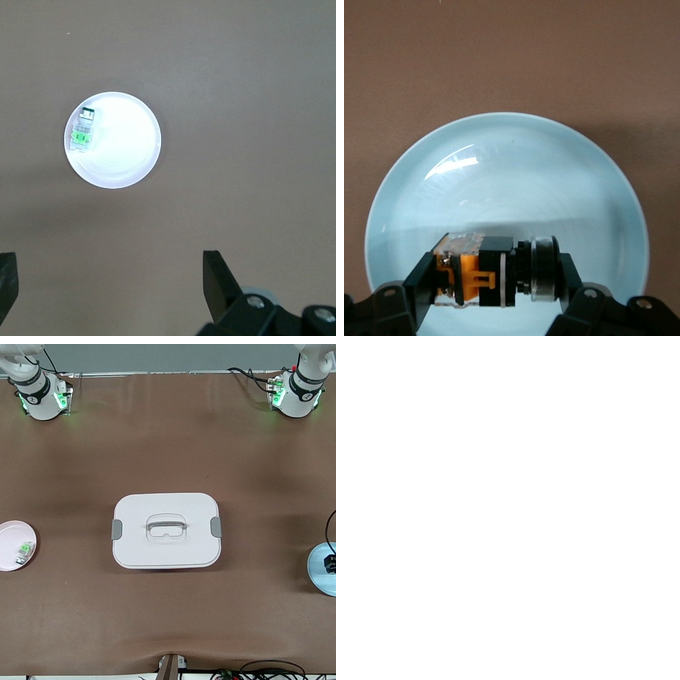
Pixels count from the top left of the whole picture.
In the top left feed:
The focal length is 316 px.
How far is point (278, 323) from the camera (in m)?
0.098
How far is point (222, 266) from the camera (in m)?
0.130
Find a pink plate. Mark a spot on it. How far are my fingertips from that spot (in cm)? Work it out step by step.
Where the fingertips would meet: pixel (110, 257), depth ≈ 16.4 cm
Pink plate: pixel (122, 161), depth ≈ 61.6 cm
Forward = object depth - fingertip depth = 61.6 - 16.4 = 45.2 cm
Right of the fingertips ≈ -0.6 cm
Down from the fingertips ≈ -2.3 cm
Distance = sqrt(forward^2 + right^2 + down^2) = sqrt(45.2^2 + (-0.6)^2 + (-2.3)^2) = 45.3 cm
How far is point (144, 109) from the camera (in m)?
0.602
